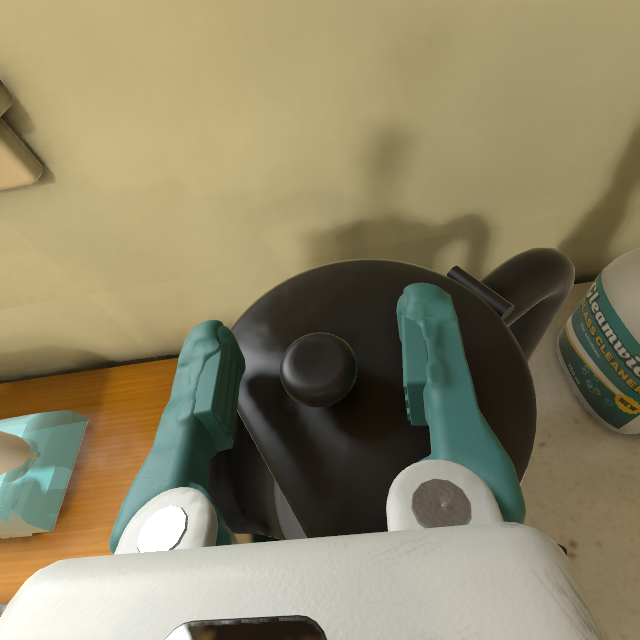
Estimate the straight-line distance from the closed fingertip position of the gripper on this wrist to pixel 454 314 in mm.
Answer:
45

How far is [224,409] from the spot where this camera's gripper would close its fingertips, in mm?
40

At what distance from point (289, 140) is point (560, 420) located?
321mm

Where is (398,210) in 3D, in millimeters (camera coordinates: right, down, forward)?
(68, -95, 314)

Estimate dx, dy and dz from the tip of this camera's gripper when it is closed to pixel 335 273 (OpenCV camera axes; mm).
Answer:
(8, -24, 34)

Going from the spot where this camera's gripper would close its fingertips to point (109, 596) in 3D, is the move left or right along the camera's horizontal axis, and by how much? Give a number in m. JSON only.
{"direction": "left", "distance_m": 0.025}

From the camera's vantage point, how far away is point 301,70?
224 millimetres

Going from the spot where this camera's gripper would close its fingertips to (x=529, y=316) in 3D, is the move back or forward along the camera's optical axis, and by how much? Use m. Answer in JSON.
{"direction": "forward", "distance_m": 0.079}

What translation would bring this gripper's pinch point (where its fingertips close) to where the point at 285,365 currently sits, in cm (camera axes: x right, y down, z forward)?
(-0.9, 1.0, -1.3)

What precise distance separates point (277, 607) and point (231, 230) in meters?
0.309

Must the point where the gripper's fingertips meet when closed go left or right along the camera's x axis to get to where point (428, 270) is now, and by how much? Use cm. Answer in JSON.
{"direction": "right", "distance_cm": 4.7}

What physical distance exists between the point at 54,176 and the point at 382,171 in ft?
0.809

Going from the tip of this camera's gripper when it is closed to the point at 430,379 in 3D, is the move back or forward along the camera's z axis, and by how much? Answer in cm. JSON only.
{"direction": "back", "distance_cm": 4.0}

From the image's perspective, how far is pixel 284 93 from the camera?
0.233m

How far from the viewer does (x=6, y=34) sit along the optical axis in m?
0.200

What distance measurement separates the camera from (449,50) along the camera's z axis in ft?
0.722

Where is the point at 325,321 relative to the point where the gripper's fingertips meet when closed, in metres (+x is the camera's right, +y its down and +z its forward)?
(0.003, -0.003, 0.017)

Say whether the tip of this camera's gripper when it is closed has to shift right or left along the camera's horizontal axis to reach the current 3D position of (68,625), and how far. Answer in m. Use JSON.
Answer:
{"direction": "left", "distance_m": 0.029}

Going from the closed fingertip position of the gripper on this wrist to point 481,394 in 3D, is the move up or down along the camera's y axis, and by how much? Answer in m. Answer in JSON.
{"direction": "down", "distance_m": 0.020}

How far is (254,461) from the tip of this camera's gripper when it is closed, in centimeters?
11.9
